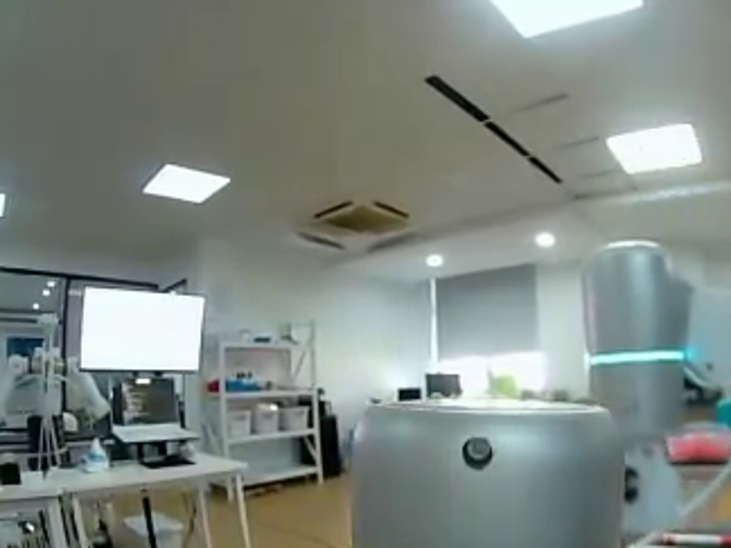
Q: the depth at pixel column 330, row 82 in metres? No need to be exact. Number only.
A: 2.5
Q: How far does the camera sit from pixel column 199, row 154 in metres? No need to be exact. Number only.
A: 3.2
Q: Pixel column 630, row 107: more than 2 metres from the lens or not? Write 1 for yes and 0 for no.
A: 1
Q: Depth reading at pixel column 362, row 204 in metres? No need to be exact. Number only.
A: 4.3
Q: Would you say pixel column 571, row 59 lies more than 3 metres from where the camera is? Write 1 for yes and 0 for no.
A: 0
